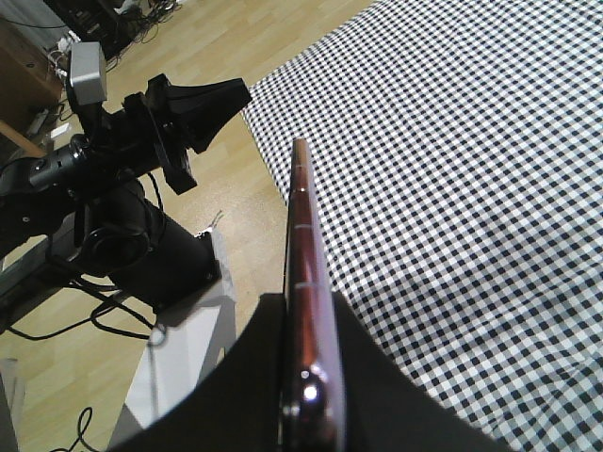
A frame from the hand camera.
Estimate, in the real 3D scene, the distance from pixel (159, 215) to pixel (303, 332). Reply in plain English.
Between pixel (159, 215) and pixel (303, 332), the distance is 44cm.
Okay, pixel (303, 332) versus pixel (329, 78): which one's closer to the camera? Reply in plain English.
Of pixel (303, 332) and pixel (329, 78), the shallower in depth is pixel (303, 332).
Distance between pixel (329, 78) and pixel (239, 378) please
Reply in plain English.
Between pixel (329, 78) and pixel (239, 378), the distance is 115cm.
